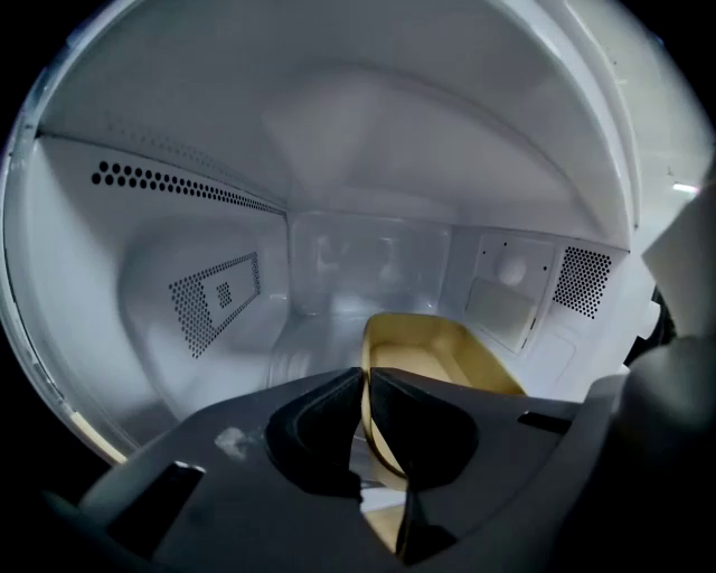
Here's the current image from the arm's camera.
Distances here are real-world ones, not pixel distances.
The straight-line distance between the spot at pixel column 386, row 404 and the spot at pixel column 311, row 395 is 4.3 cm.
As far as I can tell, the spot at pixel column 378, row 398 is 8.9 cm from the camera.
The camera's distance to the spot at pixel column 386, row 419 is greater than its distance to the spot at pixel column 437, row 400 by 2.3 cm.
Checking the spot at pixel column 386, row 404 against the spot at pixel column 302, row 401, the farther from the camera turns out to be the spot at pixel column 386, row 404.
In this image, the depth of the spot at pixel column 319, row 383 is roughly 7.7 cm.
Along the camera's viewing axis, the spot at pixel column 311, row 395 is 6.6 cm out.
